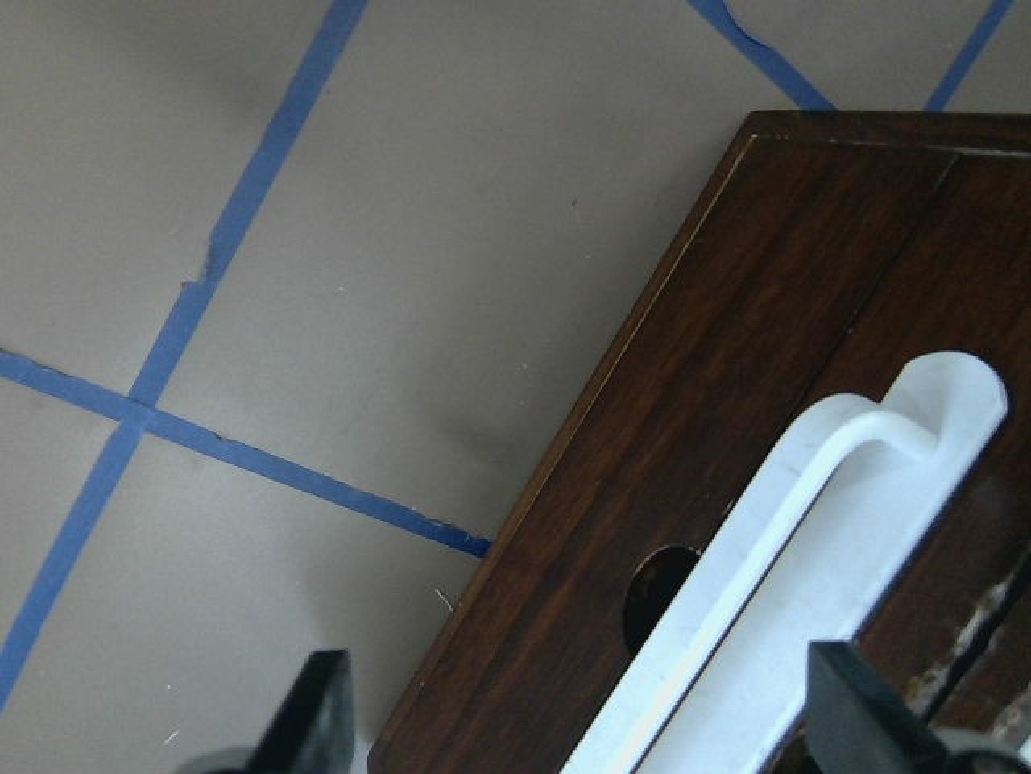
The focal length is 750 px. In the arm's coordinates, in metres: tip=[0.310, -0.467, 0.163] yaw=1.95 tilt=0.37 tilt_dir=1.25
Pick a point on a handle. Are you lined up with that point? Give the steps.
Handle: at (772, 599)
Where the gripper would land: (430, 403)
Error right in the image ≈ 0.064 m
Error up in the image ≈ -0.010 m
Image right, in the arm's axes = (cos(yaw), sin(yaw)) = (cos(1.95), sin(1.95)) = (-0.370, 0.929)
Image up, in the arm's axes = (-sin(yaw), cos(yaw)) = (-0.929, -0.370)
Move = error right × image right + error up × image up = 0.064 × (-0.370, 0.929) + (-0.010) × (-0.929, -0.370) = (-0.014, 0.063) m
Goal = tip + move = (0.310, -0.467) + (-0.014, 0.063) = (0.296, -0.404) m
Distance to move = √((-0.014)² + 0.063²) = 0.065 m
Lined up (within 0.02 m)? 0.065 ≥ 0.02, so no
